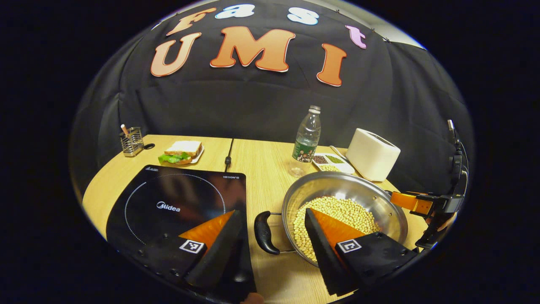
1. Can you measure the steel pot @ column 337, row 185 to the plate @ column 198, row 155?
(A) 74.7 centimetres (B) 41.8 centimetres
(B) 41.8 centimetres
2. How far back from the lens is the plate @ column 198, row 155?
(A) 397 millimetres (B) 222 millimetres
(A) 397 millimetres
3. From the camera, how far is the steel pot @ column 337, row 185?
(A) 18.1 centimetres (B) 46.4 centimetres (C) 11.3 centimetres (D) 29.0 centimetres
(D) 29.0 centimetres
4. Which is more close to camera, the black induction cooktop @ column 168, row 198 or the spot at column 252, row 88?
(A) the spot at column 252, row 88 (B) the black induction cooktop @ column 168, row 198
(B) the black induction cooktop @ column 168, row 198
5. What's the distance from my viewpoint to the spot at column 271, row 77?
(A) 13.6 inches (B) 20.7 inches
(B) 20.7 inches
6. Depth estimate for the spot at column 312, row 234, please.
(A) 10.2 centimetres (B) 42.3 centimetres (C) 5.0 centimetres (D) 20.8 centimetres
(A) 10.2 centimetres
